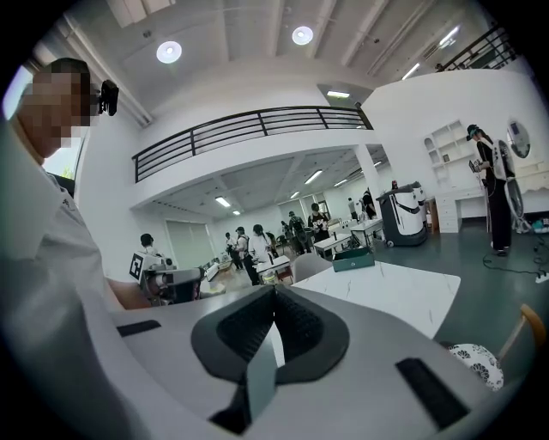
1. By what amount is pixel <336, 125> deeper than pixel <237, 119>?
0.38 m
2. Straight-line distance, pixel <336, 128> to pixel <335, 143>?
0.63 m
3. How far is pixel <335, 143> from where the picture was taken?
2.42 m
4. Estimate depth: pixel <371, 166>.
2.53 m
